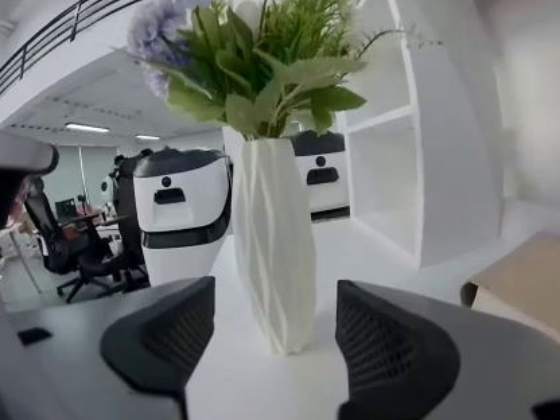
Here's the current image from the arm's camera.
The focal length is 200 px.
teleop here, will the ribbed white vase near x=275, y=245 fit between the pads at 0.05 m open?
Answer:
nope
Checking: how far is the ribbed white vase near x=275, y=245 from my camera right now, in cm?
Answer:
16.5
